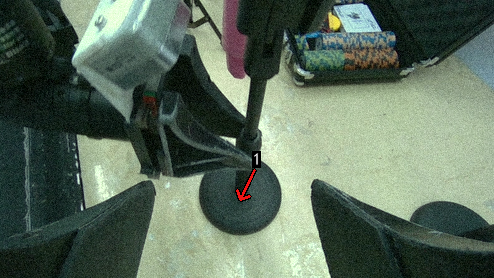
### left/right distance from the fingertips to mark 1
1.1 cm to the right

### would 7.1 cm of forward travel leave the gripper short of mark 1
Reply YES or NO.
YES

